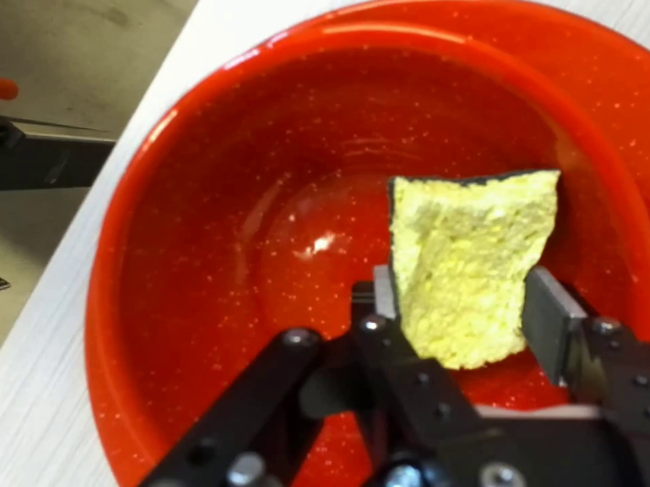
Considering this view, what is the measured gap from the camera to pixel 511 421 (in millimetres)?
95

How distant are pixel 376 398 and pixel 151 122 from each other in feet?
0.48

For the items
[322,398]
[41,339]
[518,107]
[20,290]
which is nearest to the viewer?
[322,398]

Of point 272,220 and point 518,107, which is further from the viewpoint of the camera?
point 272,220

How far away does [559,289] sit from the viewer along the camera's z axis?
0.471 feet

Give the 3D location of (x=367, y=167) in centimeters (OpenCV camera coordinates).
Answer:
(1.6, -2.9, 18.7)

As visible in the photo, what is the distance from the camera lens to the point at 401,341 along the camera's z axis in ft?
0.39

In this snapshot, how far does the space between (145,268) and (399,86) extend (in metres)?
0.10

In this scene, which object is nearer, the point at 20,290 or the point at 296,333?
the point at 296,333

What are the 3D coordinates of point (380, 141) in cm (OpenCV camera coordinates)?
(2.0, -3.7, 18.0)

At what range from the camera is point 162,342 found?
18.1 centimetres

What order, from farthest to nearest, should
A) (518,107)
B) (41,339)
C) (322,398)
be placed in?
1. (41,339)
2. (518,107)
3. (322,398)

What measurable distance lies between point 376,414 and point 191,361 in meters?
0.10

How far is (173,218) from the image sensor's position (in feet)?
0.57

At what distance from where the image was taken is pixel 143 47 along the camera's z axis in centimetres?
128.1

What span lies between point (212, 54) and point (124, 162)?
0.06 meters

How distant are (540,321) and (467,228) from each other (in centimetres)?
3.6

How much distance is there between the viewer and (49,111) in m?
1.34

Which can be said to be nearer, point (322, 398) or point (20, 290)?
point (322, 398)

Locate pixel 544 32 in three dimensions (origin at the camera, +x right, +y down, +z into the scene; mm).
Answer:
(66, -64, 145)

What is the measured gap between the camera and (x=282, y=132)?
17.2cm

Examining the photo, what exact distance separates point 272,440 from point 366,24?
0.12 m

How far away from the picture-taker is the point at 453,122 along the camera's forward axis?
16.8 cm
